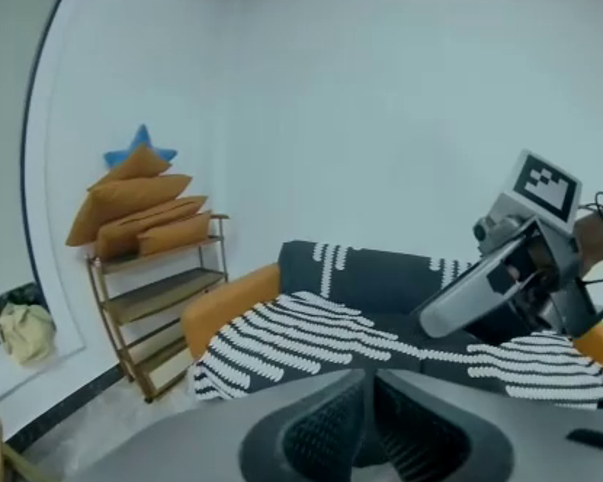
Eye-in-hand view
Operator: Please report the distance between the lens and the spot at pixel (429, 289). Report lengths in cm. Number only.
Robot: 85.9
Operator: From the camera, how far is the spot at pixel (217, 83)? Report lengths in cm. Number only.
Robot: 133.3
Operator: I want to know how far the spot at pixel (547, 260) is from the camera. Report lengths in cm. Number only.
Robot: 9.4
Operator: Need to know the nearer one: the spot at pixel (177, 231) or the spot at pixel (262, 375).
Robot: spot at pixel (262, 375)
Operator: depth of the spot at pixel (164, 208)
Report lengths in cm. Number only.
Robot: 99.9
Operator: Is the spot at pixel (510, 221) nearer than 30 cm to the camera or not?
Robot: yes
